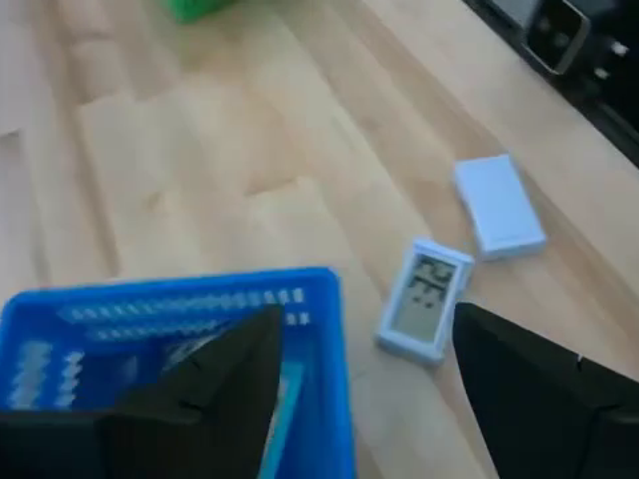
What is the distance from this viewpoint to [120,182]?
0.293m

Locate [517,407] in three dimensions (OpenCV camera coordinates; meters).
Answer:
(0.036, 0.030, 0.076)

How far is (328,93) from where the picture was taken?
31.2cm

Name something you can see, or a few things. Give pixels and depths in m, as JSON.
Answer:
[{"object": "white box", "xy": [498, 205], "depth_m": 0.243}, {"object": "small digital display", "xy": [422, 298], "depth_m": 0.227}]

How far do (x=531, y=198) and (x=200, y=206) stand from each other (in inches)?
8.17

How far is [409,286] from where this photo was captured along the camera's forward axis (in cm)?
23.0

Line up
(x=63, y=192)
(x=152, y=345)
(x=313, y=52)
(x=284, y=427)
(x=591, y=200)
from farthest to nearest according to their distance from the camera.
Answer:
(x=313, y=52) > (x=63, y=192) > (x=591, y=200) > (x=152, y=345) > (x=284, y=427)

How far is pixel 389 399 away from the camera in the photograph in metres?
0.218

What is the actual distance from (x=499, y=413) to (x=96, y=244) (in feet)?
0.856

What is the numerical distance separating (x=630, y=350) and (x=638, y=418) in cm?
20.8

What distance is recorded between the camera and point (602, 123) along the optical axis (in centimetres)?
28.0

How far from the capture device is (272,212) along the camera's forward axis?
0.894ft

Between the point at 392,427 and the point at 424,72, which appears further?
the point at 424,72

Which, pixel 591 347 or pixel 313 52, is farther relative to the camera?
pixel 313 52

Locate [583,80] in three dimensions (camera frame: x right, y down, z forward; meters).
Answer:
(0.179, -0.108, 0.286)

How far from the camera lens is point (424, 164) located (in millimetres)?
278

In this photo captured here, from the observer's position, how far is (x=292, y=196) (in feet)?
0.907

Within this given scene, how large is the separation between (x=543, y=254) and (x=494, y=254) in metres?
0.032
